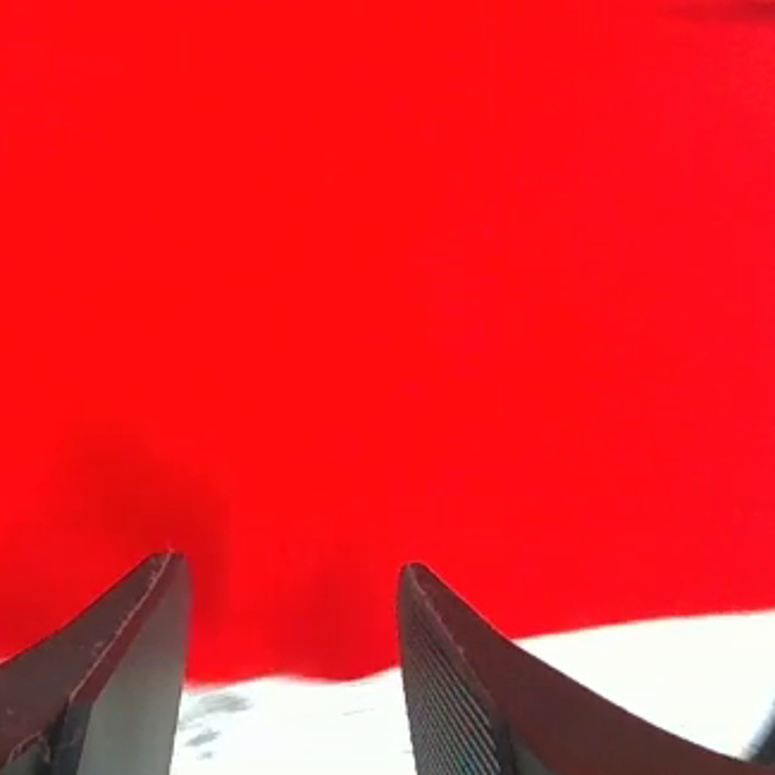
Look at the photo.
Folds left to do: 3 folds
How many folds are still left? 3 folds
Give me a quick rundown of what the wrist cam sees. A bright red surface, possibly fabric, fills most of the view. Two dark gripper fingers reach in from the bottom, and a white surface with some grey marks shows below the red edge.
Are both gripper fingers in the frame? Yes, one is at the lower left and the other at the lower right.
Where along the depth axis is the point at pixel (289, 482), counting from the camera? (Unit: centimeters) It's roughly 22.5 cm from the lens.
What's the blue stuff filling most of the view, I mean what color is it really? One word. Red
